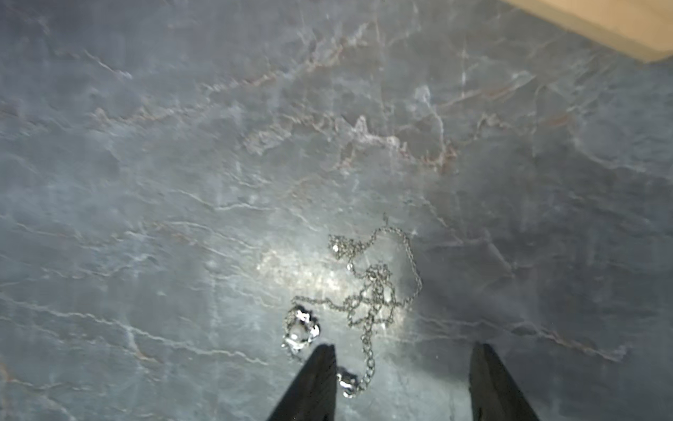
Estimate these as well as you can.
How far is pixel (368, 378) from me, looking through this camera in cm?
Around 14.1 centimeters.
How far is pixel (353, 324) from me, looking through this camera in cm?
Around 14.1 centimeters.
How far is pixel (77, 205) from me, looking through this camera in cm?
Around 19.2 centimeters.
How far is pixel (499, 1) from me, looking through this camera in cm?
Around 10.5 centimeters.
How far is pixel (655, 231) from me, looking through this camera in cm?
Around 9.6 centimeters.
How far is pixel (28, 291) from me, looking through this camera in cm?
Around 21.1 centimeters.
